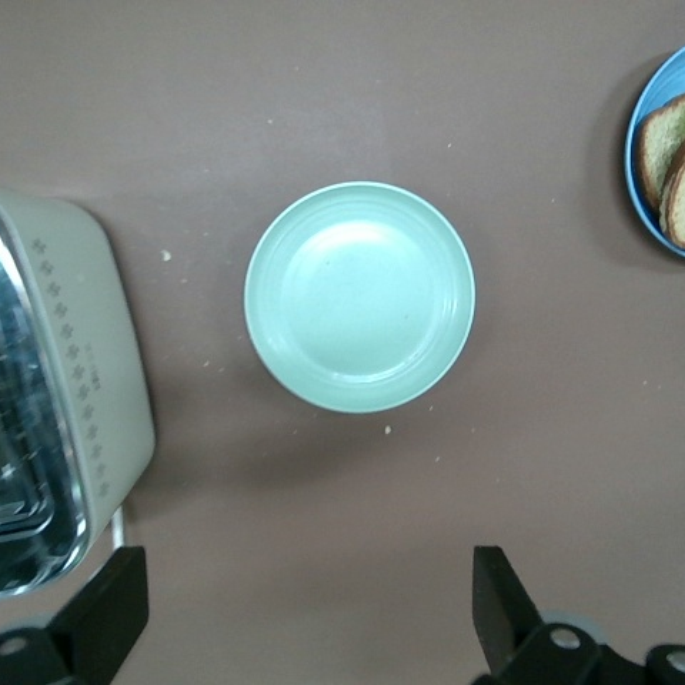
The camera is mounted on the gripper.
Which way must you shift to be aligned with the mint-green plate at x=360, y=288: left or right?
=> right
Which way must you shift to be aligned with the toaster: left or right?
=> left
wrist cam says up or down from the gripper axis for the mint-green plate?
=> up
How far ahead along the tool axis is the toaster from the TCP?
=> around 148 millimetres
